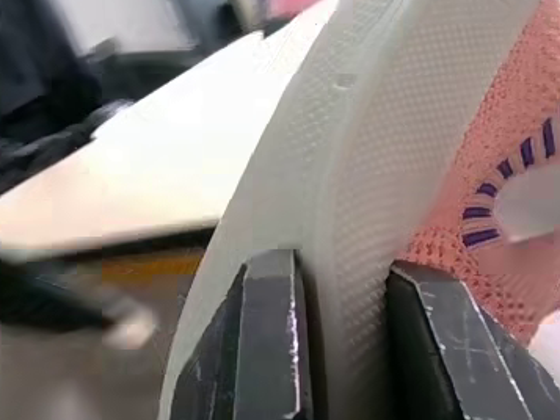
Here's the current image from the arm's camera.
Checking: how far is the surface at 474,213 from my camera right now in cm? 12.6 centimeters or so.
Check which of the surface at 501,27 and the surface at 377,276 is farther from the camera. The surface at 501,27 is further away.
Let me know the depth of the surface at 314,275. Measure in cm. Its depth is about 8.4 centimeters.
